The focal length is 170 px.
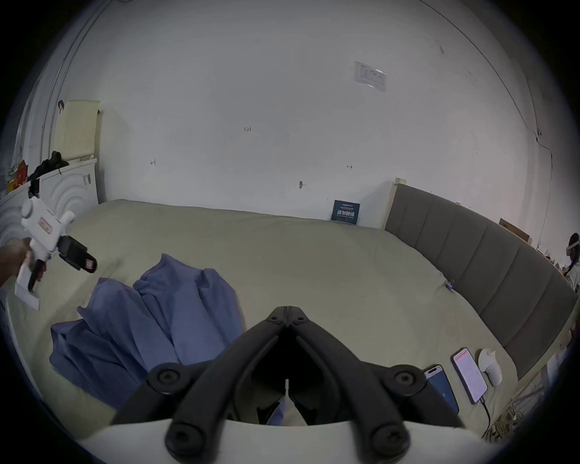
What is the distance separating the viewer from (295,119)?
81.2cm

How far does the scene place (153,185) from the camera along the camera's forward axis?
0.884 meters

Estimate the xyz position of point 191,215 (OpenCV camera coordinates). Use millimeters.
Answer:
(-508, -87, 787)

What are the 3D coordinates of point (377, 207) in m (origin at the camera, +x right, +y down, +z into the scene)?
(0.581, -0.166, 1.048)

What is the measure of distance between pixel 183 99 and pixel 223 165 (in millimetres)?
528

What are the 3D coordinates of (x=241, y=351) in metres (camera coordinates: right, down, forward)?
(-0.021, 0.051, 0.061)

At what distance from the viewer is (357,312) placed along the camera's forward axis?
0.365 m

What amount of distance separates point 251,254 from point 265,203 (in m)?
0.512

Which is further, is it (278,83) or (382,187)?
(382,187)

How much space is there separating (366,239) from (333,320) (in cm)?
56.5

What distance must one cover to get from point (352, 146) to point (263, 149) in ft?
1.689

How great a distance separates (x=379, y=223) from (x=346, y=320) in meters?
0.940

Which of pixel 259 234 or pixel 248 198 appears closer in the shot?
pixel 259 234

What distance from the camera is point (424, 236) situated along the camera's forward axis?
63.7 cm

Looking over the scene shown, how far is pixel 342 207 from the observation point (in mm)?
1038

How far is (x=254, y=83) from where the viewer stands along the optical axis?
70.3 cm

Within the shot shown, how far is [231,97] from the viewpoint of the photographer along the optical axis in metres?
0.728

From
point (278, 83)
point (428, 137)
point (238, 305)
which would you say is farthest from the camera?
point (428, 137)

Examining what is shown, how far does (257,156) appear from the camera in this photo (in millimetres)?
886

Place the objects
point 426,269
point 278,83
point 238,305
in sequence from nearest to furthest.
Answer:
point 238,305 → point 426,269 → point 278,83

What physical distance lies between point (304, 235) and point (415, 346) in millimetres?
587

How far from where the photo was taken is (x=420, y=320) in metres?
0.323

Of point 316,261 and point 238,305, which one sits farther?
point 316,261
